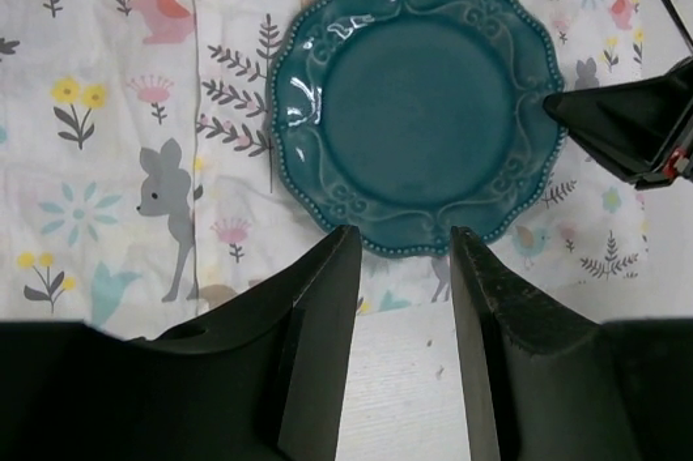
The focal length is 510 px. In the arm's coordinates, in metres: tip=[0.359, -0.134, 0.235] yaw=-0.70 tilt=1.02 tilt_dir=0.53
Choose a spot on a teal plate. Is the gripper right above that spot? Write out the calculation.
Teal plate: pixel (411, 80)
Spot straight below the gripper: (256, 218)
Error right in the image ≈ 0.102 m
Error up in the image ≈ 0.098 m
Image right, in the arm's axes = (cos(yaw), sin(yaw)) = (cos(-0.70), sin(-0.70)) = (0.765, -0.644)
Image up, in the arm's axes = (-sin(yaw), cos(yaw)) = (0.644, 0.765)
Move = error right × image right + error up × image up = 0.102 × (0.765, -0.644) + 0.098 × (0.644, 0.765) = (0.141, 0.009) m
Goal = tip + move = (0.359, -0.134) + (0.141, 0.009) = (0.500, -0.125) m
Length of the move = √(0.141² + 0.009²) = 0.141 m
Lined up (within 0.02 m)? 0.141 ≥ 0.02, so no
